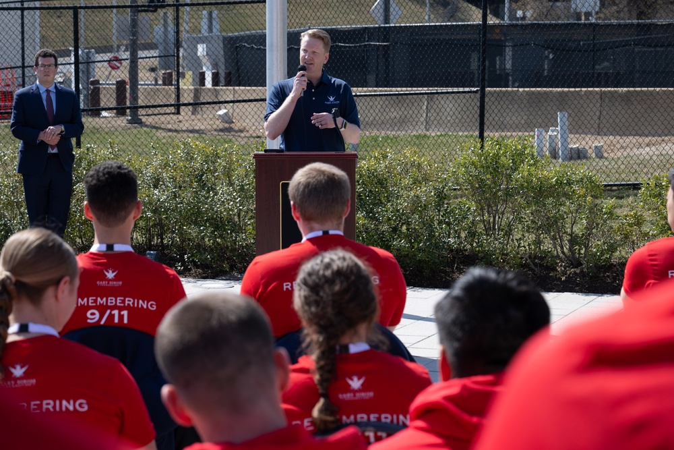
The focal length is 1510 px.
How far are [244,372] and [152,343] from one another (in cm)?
324

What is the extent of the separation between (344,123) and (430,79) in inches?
1097

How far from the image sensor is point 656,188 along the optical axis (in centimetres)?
1473

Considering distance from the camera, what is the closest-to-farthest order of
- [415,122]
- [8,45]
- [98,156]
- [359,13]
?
1. [98,156]
2. [415,122]
3. [8,45]
4. [359,13]

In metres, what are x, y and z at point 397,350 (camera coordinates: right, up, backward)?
(0.23, -0.47, -5.63)

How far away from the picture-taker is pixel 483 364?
3627mm

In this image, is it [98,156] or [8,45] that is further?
[8,45]

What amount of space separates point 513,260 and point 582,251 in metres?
0.73

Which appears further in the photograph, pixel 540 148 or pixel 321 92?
pixel 540 148

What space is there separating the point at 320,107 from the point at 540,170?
14.2 feet

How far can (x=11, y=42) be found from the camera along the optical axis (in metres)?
53.2

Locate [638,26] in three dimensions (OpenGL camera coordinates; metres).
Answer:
(6.80, 4.46, -33.99)

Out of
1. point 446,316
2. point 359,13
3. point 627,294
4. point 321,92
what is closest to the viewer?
point 446,316

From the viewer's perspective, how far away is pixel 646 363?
141 cm

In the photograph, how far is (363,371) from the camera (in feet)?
14.7

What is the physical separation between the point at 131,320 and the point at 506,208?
32.5 ft

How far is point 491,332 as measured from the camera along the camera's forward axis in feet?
11.7

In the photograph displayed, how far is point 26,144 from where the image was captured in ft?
50.6

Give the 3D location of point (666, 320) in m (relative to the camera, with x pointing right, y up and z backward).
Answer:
(0.31, -0.09, -1.43)

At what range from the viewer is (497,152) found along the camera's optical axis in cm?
1570

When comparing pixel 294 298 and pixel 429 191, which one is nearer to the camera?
pixel 294 298

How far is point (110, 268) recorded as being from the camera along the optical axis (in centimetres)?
626

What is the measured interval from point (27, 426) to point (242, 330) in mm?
819
